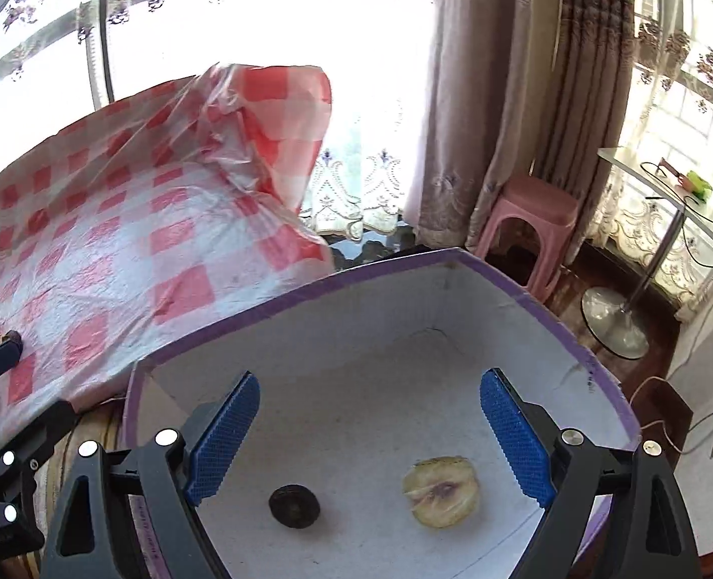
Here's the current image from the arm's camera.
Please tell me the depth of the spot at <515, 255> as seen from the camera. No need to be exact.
129 cm.
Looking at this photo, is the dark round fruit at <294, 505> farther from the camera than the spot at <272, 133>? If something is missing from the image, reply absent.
No.
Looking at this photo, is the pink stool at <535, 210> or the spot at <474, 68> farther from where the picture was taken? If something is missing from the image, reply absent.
The pink stool at <535, 210>.
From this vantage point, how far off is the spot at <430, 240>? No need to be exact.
117 cm.
